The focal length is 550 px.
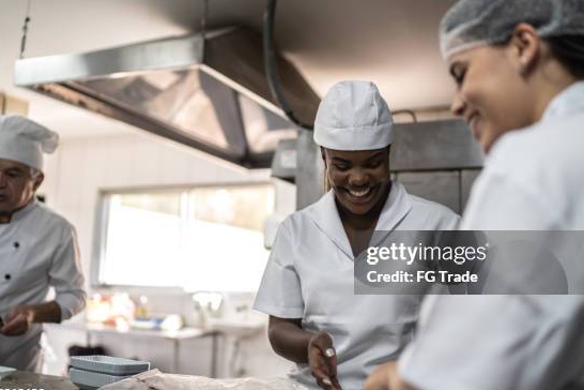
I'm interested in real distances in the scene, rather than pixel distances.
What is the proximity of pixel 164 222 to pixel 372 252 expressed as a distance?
491cm

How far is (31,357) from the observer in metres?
2.40

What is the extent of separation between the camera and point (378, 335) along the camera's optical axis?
1.52 meters

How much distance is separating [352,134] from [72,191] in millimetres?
5702

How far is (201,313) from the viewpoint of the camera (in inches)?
217

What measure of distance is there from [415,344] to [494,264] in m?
0.13

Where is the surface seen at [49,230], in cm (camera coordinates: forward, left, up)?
(246, 108, -16)

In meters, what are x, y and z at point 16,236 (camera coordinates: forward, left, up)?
(2.39, 1.19, -0.18)

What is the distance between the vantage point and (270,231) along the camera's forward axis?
320 cm

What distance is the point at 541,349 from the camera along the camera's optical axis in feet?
1.88

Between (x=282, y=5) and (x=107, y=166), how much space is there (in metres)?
4.07

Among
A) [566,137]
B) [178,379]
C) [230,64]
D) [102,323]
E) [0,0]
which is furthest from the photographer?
[102,323]

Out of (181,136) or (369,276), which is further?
(181,136)

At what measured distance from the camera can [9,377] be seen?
167 cm

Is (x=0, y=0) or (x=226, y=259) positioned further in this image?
(x=226, y=259)

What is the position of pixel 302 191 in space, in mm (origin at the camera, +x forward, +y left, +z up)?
(2453, -45, 17)

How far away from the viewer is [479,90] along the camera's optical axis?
29.3 inches

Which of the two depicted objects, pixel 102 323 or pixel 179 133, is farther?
pixel 102 323

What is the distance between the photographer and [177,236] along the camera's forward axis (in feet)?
19.9

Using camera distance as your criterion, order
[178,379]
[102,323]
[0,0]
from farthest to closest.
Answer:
[102,323] → [0,0] → [178,379]

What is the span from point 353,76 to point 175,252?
3.03 m

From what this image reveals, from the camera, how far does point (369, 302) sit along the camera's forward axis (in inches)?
60.8

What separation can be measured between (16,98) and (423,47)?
3.53m
